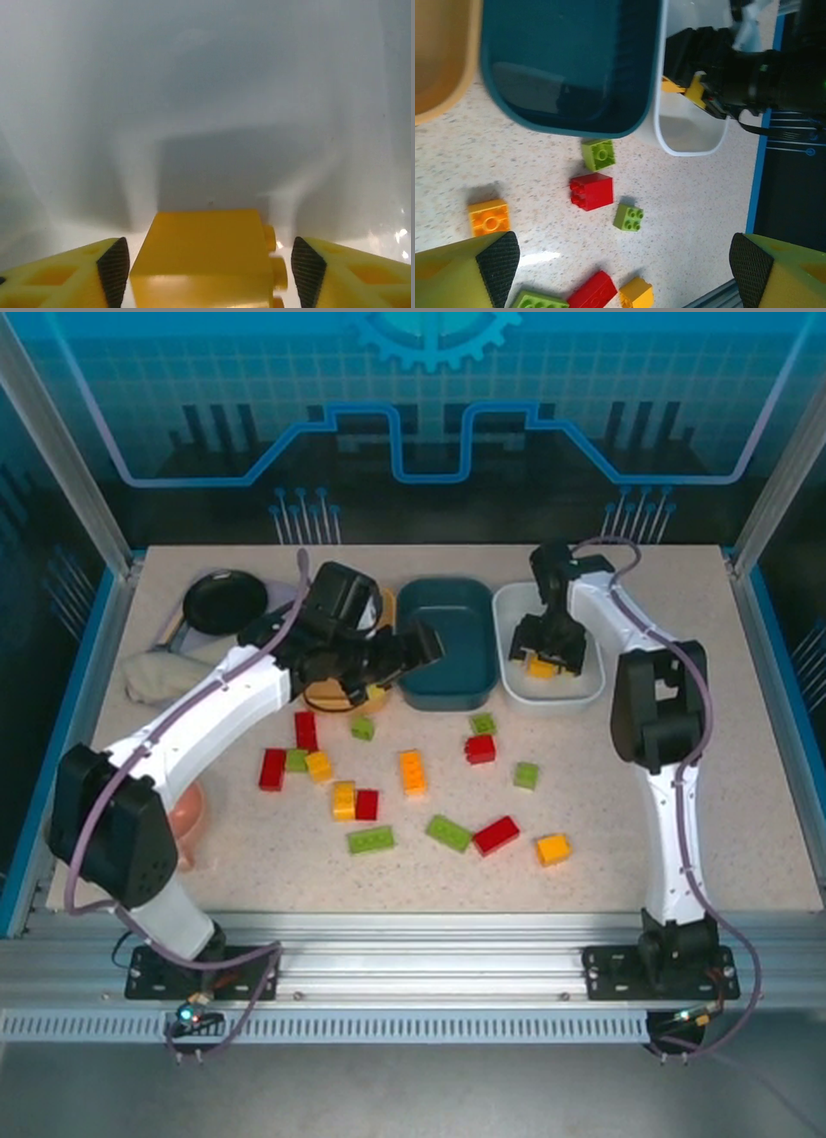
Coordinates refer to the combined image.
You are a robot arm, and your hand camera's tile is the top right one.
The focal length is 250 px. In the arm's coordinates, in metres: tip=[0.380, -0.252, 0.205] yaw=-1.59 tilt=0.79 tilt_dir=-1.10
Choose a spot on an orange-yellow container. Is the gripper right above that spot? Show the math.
Orange-yellow container: at (441, 58)
Spot straight below the gripper: (491, 169)
Error right in the image ≈ -0.033 m
Error up in the image ≈ 0.095 m
Image right, in the arm's axes = (cos(yaw), sin(yaw)) = (cos(-1.59), sin(-1.59)) = (-0.019, -1.000)
Image up, in the arm's axes = (-sin(yaw), cos(yaw)) = (1.000, -0.019)
Move = error right * image right + error up * image up = -0.033 * (-0.019, -1.000) + 0.095 * (1.000, -0.019) = (0.096, 0.031) m
Target = tip + move = (0.380, -0.252) + (0.096, 0.031) = (0.476, -0.221) m
Distance to move = sqrt(0.096^2 + 0.031^2) = 0.101 m
Lined up (within 0.02 m)? 0.101 >= 0.02, so no
